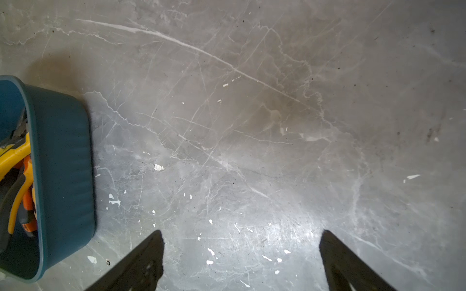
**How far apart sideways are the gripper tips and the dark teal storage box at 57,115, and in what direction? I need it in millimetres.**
Left 235mm.

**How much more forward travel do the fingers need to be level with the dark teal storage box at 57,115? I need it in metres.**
0.140m.

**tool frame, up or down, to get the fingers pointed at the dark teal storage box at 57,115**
Up.

